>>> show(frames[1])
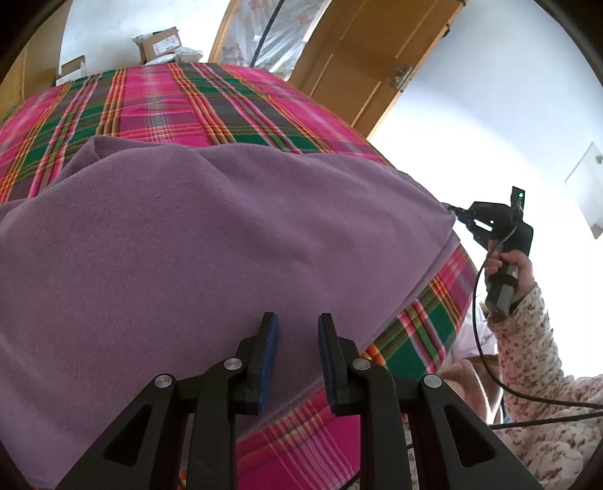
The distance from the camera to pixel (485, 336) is 56.7 cm.
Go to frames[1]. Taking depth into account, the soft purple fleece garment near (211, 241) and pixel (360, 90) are 153.0 cm apart.
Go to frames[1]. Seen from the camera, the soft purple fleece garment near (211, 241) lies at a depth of 12.7 cm.
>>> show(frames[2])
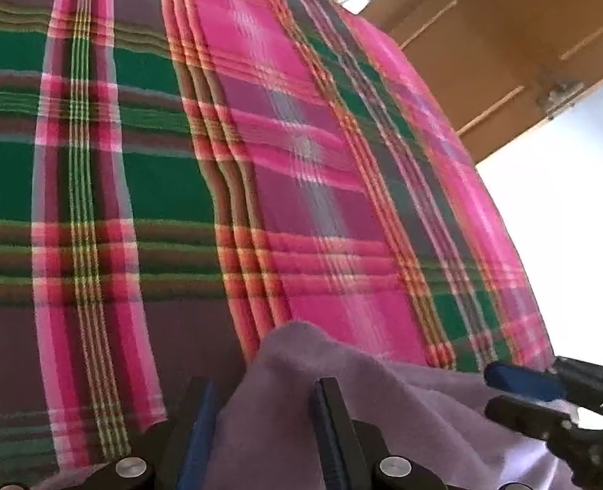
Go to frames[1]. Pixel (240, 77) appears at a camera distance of 39.5 cm.
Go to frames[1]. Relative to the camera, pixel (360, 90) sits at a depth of 114.9 cm.
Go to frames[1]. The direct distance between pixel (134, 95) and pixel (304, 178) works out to 31.6 cm.
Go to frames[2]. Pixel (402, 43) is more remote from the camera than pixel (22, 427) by 154.1 cm.
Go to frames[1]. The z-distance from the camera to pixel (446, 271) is 25.4 cm.
